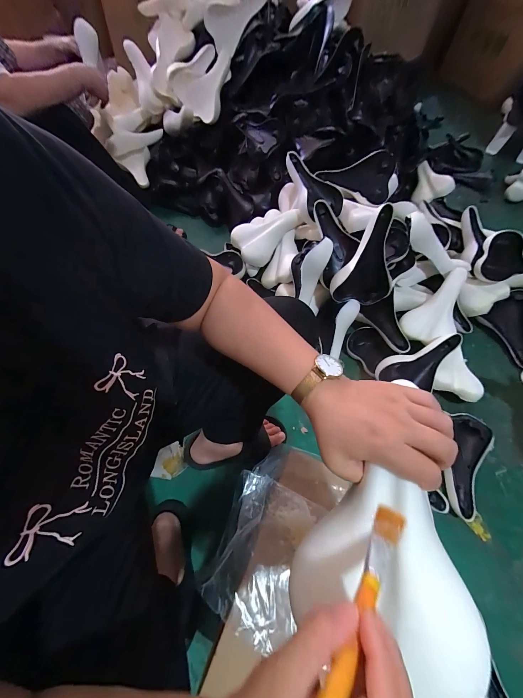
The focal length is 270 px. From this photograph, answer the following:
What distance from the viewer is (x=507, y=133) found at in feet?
4.73

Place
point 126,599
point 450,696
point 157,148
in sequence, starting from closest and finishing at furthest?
point 450,696 < point 126,599 < point 157,148

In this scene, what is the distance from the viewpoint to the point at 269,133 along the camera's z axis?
922 mm

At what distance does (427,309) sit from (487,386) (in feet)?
1.00

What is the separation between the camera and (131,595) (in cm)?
32.0

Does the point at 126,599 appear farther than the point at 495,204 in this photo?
No

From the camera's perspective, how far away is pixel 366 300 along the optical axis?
78.8 centimetres

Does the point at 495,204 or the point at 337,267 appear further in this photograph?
the point at 495,204

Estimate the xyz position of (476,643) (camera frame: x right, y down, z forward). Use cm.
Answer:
(16.6, 22.6, 20.7)

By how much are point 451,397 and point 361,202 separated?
65.7 cm

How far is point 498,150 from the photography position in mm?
1500

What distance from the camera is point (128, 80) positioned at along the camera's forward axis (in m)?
1.12

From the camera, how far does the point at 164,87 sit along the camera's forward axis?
1.07 m

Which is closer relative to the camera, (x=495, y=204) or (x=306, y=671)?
(x=306, y=671)

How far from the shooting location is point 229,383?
45.2 cm

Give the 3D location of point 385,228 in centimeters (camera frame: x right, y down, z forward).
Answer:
(31.3, -30.6, 68.2)

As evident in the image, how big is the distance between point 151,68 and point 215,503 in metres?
1.55

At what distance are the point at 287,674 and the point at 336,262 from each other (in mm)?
822

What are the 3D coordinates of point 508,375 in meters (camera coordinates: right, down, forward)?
(0.773, 0.082, 0.842)

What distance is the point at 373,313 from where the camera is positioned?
0.87m

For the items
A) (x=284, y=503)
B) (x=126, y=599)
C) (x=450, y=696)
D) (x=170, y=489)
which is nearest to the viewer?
(x=450, y=696)

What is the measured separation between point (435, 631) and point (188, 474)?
584 millimetres

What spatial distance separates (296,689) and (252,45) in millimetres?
1524
